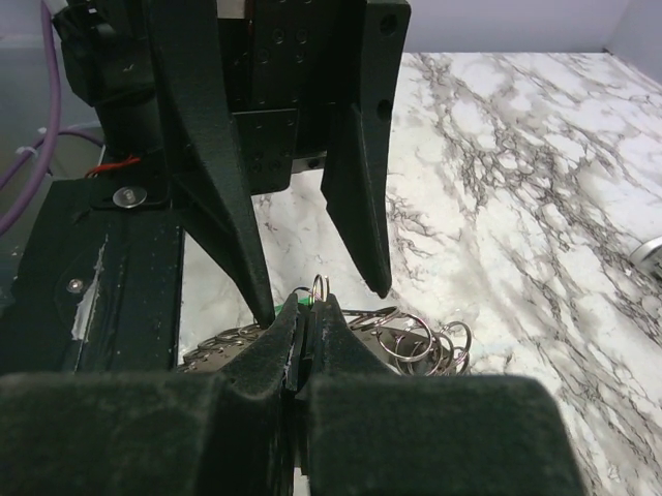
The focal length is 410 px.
quick q: the point at x=535, y=162 farther from cam than the point at x=68, y=20? -> yes
Please determine how far apart the point at x=13, y=177 and the point at x=535, y=162 are. A rough figure will do. Tell me briefly. -> Looks like 56 centimeters.
Relative to the camera, is the point at x=81, y=247 farther off than the point at x=262, y=29? -> yes
Does the point at x=525, y=295 fall at a range of less than 68 centimeters from the camera? -> yes
Compare the point at x=13, y=177 with the point at x=171, y=353: which one is closer to the camera? Tell me briefly. -> That's the point at x=171, y=353.
